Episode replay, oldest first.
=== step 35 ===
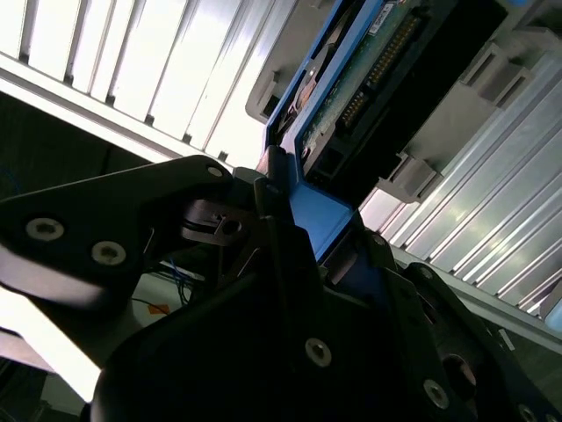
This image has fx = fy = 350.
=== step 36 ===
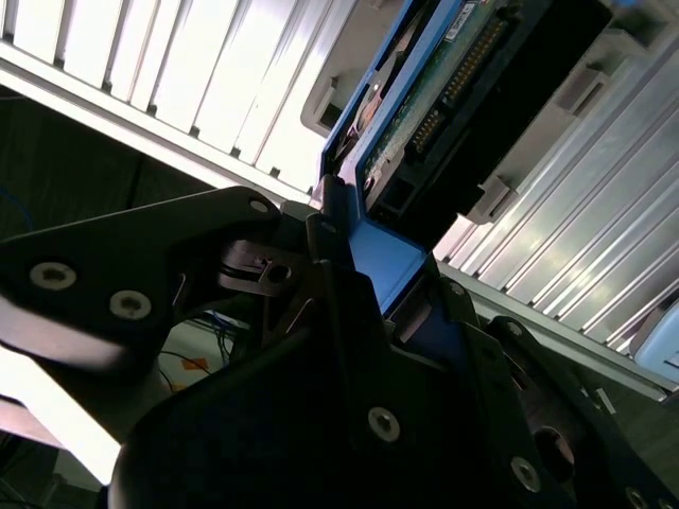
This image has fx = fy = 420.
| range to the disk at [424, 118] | 12.4 centimetres. |
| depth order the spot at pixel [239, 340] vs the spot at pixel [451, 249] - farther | The spot at pixel [239, 340]. |
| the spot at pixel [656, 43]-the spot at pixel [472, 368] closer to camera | The spot at pixel [472, 368]. |
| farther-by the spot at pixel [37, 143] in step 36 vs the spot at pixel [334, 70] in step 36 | 87.8 centimetres. |
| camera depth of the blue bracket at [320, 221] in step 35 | 13.8 centimetres. |
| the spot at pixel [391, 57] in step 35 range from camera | 11.7 centimetres. |
